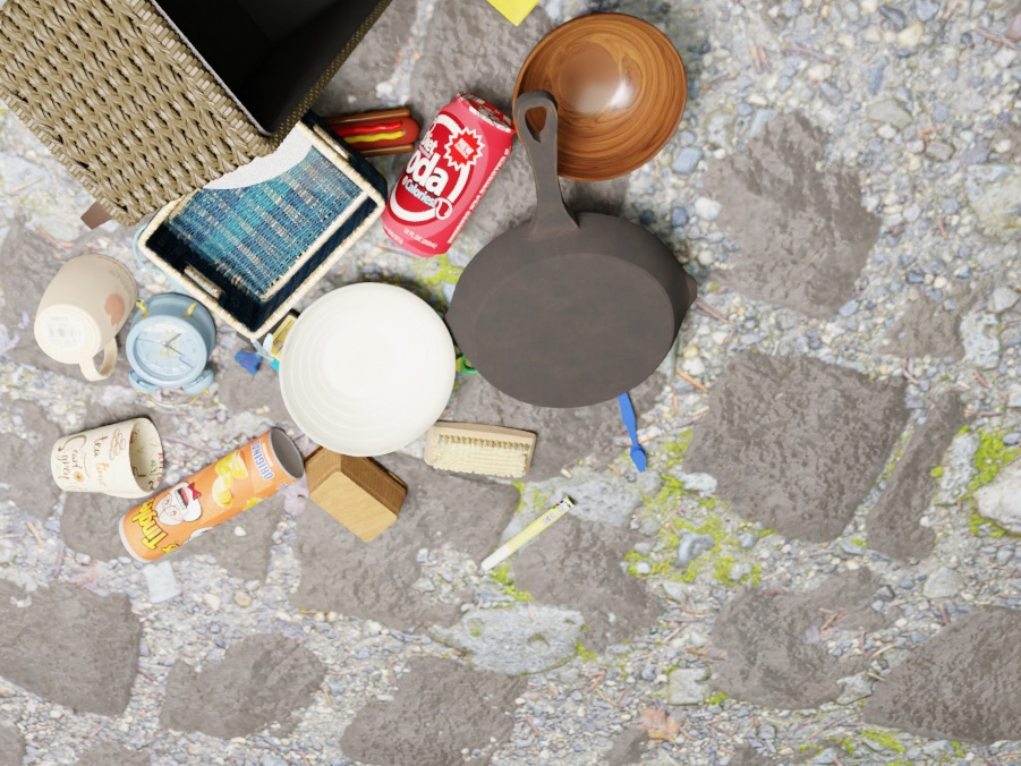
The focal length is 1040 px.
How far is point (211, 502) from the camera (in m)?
1.113
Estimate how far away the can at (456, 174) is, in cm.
95.5
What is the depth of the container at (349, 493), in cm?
113.4
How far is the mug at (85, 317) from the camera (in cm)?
102.4
